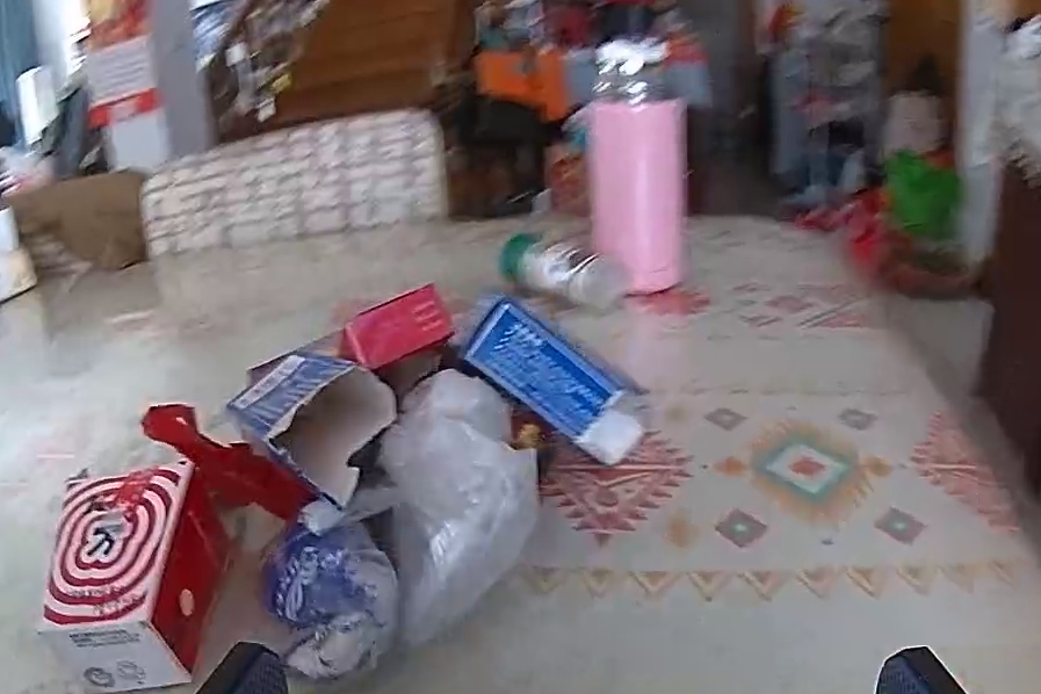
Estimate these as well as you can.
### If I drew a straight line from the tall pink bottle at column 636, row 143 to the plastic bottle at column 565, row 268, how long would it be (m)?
Around 0.10 meters

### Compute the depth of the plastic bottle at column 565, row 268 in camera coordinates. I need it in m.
Around 0.49 meters

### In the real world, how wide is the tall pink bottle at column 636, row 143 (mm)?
Around 69 millimeters

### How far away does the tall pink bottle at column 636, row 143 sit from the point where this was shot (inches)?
Around 18 inches

